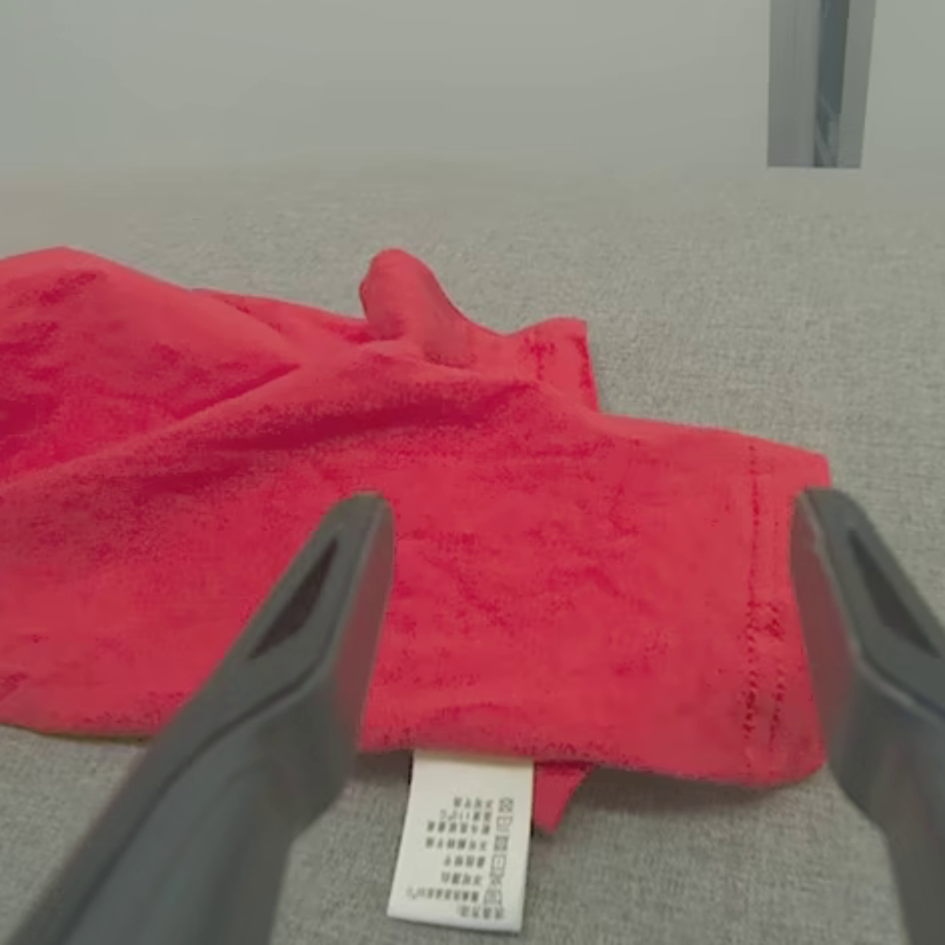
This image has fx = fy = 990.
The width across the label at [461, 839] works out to 0.02 m.
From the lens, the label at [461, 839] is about 0.17 m away.
